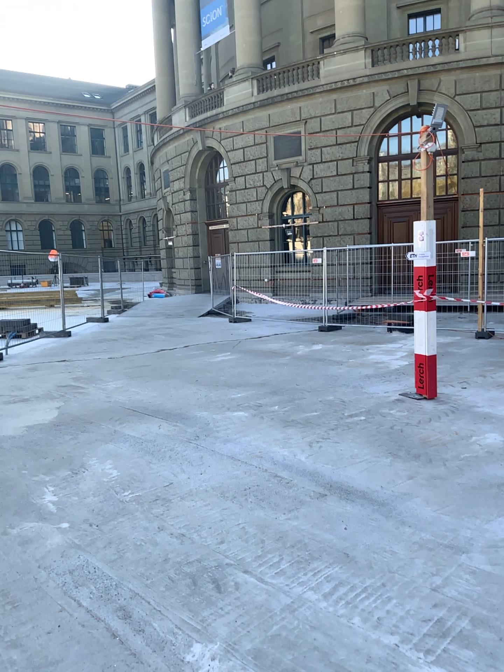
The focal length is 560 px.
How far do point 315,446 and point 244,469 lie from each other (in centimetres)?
78

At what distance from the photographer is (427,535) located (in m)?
3.22

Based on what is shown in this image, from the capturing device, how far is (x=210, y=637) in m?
2.38

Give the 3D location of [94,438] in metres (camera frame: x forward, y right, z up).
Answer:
(4.97, -1.39, -0.98)

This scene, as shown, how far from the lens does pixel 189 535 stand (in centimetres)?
328

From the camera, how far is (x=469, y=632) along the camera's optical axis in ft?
7.84

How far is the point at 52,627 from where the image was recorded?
8.09 ft

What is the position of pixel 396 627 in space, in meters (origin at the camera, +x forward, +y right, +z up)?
(2.43, 0.63, -1.30)

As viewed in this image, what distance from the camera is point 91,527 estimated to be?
3393mm

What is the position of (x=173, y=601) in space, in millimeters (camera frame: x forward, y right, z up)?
(2639, -367, -1288)

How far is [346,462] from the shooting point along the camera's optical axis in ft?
14.5

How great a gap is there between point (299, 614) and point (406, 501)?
1.42m

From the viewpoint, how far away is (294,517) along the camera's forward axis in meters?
3.49

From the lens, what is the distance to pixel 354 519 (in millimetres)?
3434

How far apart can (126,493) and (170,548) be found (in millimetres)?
867
